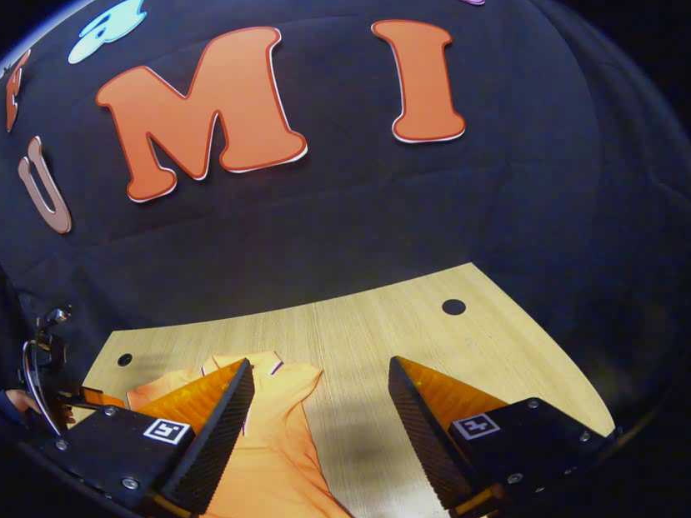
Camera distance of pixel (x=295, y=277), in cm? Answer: 58.0
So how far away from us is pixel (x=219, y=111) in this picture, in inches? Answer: 13.3
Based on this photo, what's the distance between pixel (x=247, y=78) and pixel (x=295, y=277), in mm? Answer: 460
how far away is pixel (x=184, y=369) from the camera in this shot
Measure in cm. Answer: 44.6
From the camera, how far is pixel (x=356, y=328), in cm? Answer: 53.9
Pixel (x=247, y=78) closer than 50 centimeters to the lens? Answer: Yep.
